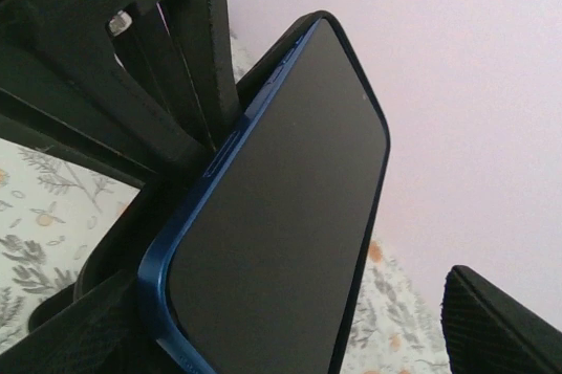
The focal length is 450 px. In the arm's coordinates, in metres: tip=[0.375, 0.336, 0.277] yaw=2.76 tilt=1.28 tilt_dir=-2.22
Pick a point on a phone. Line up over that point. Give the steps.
Phone: pixel (250, 273)
Going straight down, the gripper lands at: (252, 319)
Error right in the picture ~ -0.002 m
Error up in the picture ~ 0.010 m
Picture right, in the arm's axes = (cos(yaw), sin(yaw)) = (cos(2.76), sin(2.76)) = (-0.928, 0.372)
Picture up, in the arm's axes = (-sin(yaw), cos(yaw)) = (-0.372, -0.928)
Move = error right * picture right + error up * picture up = -0.002 * (-0.928, 0.372) + 0.010 * (-0.372, -0.928) = (-0.002, -0.010) m
New position = tip + move = (0.375, 0.336) + (-0.002, -0.010) = (0.373, 0.326) m
Length of the move = sqrt((-0.002)**2 + (-0.010)**2) = 0.010 m
Lined up before moving (within 0.02 m)? 0.010 < 0.02, so yes
